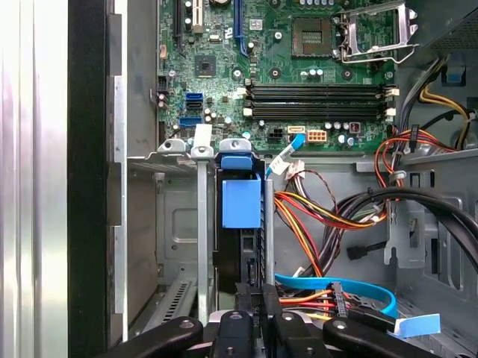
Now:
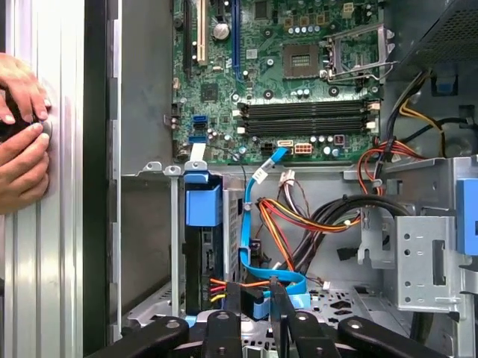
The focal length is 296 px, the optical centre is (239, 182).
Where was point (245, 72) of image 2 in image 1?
[250, 45]
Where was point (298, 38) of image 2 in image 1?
[309, 11]
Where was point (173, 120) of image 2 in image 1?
[161, 96]
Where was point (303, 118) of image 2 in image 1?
[316, 102]
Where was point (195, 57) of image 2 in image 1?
[189, 22]
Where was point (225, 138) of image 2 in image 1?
[226, 121]
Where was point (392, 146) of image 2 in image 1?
[417, 135]
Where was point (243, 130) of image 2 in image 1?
[250, 112]
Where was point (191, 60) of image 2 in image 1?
[183, 25]
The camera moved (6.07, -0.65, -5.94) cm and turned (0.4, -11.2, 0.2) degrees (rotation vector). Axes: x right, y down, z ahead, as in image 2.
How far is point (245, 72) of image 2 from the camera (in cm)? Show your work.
Match in image 1: (250, 45)
Lens distortion: small
With the camera's turn undone = (250, 45) rotated by (-0.4, 11.2, -0.2) degrees = (308, 44)
Shift in x = 308 - 245 = 63 px
Pixels from centre = 308 - 239 = 69 px
Depth = (focal length * move right - pixels from centre * move ahead) / shift = (296 * 6.07 - 69 * (-5.94)) / 63 = (1796.72 - (-409.86)) / 63 = 2206.58 / 63 = 35.0 cm
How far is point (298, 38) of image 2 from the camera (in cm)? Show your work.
Match in image 1: (309, 11)
Lens distortion: small
With the camera's turn undone = (309, 11) rotated by (-0.4, 11.2, -0.2) degrees = (373, 2)
Shift in x = 373 - 298 = 75 px
Pixels from centre = 373 - 239 = 134 px
Depth = (focal length * move right - pixels from centre * move ahead) / shift = (296 * 6.07 - 134 * (-5.94)) / 75 = (1796.72 - (-795.96)) / 75 = 2592.68 / 75 = 34.6 cm
